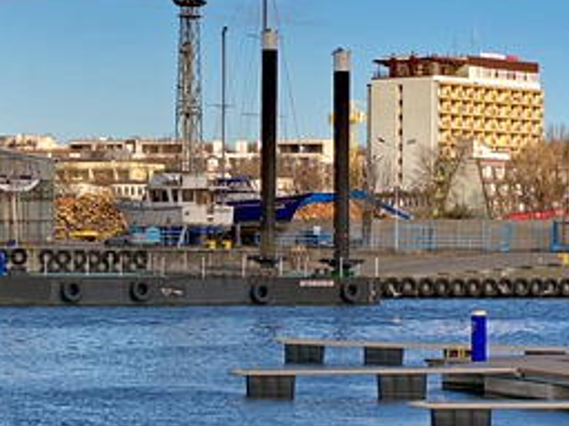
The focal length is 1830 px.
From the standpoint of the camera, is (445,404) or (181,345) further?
(181,345)

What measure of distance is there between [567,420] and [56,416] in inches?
433

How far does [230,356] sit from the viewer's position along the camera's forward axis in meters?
58.9

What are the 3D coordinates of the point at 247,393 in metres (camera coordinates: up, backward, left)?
(-4.34, -43.85, 0.87)

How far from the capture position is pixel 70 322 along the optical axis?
76.9 metres

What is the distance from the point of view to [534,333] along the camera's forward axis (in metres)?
73.4

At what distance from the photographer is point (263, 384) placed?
43763 millimetres

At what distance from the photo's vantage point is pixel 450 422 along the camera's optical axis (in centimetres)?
3537

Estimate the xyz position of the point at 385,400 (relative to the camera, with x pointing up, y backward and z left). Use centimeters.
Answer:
(-439, -4301, -236)

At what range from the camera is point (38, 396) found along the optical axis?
4447 centimetres

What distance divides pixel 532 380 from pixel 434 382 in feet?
28.2

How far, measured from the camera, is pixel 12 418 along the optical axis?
128 feet

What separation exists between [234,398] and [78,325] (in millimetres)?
32627

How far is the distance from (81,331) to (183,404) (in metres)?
29.7

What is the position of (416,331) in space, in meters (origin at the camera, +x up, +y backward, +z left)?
(-4.69, -72.58, -5.18)

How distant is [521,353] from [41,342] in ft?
70.6

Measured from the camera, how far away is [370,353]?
51.9 metres

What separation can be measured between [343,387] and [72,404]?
8102mm

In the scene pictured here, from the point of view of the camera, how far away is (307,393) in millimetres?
44948
